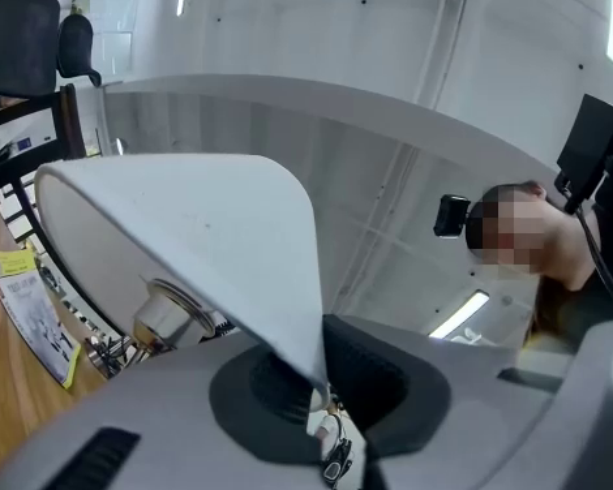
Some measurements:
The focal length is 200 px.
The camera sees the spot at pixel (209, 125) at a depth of 343 cm.
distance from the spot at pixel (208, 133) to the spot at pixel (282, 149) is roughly 199 cm
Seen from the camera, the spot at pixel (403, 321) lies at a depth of 324 cm.
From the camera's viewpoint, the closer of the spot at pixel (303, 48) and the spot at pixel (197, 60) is the spot at pixel (303, 48).
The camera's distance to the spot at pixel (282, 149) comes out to 294 cm.
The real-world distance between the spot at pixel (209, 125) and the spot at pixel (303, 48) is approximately 250 cm.
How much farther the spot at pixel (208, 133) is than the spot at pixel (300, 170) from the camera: 60 cm.
